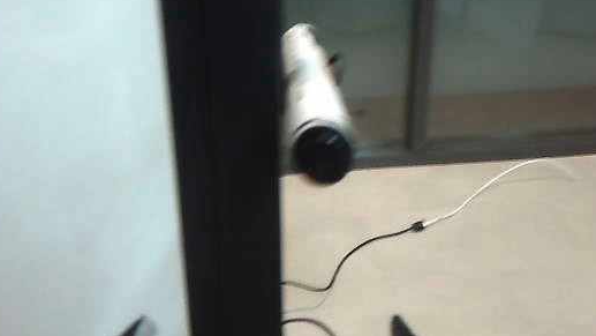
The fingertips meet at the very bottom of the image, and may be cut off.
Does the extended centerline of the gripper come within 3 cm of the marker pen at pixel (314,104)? yes
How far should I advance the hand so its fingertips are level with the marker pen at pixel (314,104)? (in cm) 5.8 cm
